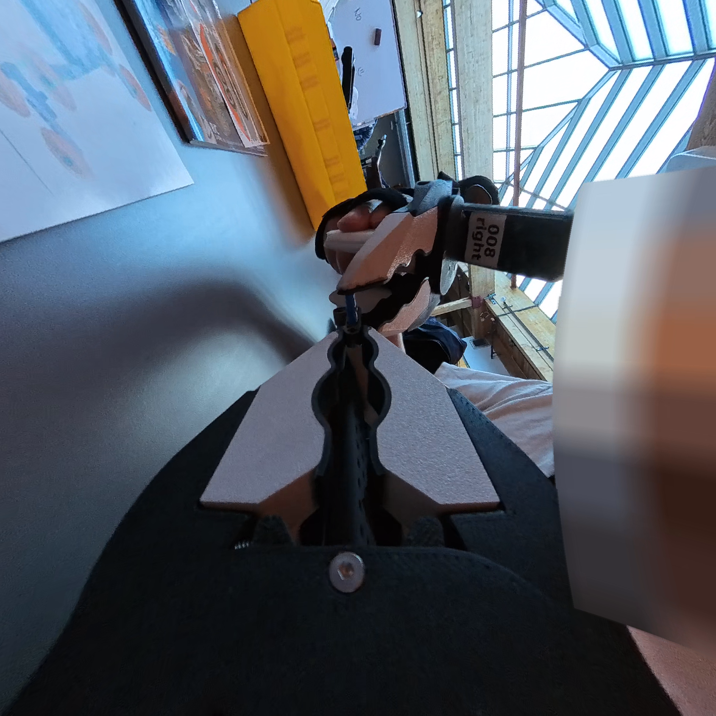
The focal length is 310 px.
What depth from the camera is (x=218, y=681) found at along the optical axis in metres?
0.04

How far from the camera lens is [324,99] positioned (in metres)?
0.42

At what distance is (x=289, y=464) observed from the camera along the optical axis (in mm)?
72

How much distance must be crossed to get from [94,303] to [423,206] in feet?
0.53

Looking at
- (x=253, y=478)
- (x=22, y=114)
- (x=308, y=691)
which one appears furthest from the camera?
(x=22, y=114)

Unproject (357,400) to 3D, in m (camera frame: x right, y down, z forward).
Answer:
(-0.001, 0.055, 0.394)

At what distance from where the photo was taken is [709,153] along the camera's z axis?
5.632 ft

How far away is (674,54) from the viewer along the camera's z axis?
4.07 meters

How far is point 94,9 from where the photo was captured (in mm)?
133

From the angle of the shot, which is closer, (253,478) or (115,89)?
(253,478)

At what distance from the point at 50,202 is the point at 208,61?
0.24 m

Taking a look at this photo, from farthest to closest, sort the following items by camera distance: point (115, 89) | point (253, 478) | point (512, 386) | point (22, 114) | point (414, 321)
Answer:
point (512, 386), point (414, 321), point (115, 89), point (22, 114), point (253, 478)

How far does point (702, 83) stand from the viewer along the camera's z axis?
12.566 feet

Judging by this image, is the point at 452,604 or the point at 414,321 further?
the point at 414,321

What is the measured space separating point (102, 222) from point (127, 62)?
10.0cm

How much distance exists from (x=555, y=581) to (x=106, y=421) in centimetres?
12.0

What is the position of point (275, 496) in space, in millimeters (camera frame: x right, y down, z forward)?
(-18, 30, 65)

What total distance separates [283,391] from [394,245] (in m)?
0.10

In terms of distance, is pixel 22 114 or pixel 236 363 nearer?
pixel 22 114

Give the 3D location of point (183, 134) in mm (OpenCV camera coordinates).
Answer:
(-105, -135, 184)

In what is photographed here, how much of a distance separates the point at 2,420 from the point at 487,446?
115mm

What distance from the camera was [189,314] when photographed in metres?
0.14

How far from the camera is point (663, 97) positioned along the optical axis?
14.047 ft
